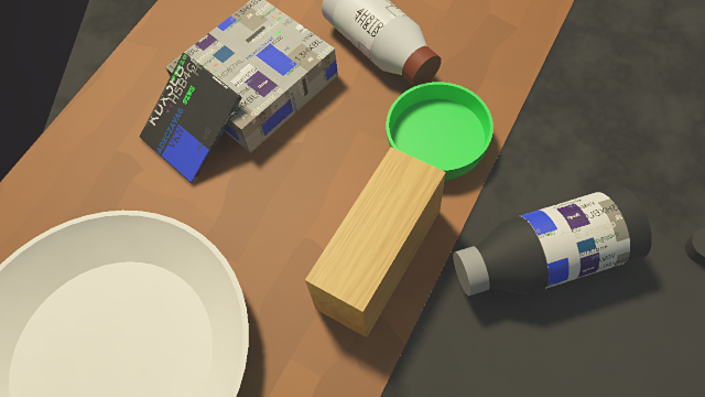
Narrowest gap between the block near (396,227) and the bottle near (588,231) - 1.0 inches
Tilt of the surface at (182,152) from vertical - 55 degrees
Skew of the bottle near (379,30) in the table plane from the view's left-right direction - 51 degrees
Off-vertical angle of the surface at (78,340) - 90 degrees
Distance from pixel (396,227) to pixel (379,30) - 7.0 inches
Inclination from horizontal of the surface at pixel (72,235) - 46 degrees
